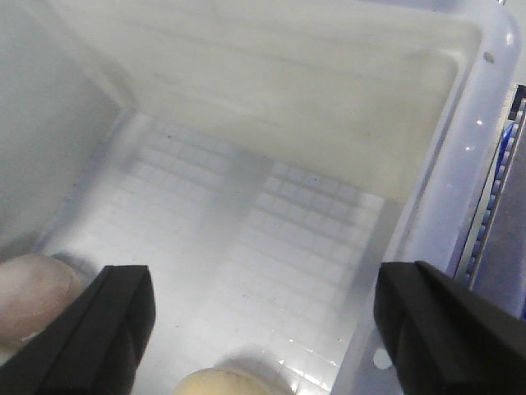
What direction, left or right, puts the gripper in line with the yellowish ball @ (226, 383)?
left
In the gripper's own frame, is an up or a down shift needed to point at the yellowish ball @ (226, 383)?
down
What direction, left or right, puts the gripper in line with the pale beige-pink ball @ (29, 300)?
left
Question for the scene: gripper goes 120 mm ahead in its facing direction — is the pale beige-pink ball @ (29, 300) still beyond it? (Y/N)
Y
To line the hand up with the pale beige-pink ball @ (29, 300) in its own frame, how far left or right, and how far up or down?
18.4 cm left, 13.2 cm down
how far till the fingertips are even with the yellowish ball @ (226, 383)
roughly 10.4 cm
